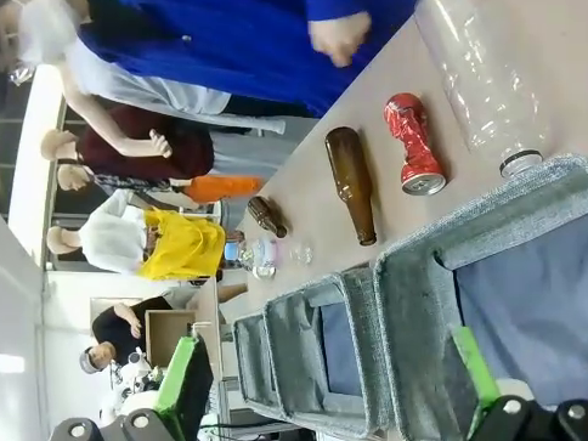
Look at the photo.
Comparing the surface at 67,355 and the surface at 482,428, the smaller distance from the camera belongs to the surface at 482,428.
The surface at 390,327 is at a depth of 0.461m.
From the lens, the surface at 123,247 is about 2.493m away.
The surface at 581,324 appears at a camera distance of 0.313m.
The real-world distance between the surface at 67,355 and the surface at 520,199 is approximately 5.474m.
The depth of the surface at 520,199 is 0.333m.
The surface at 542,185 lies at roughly 0.297m from the camera.
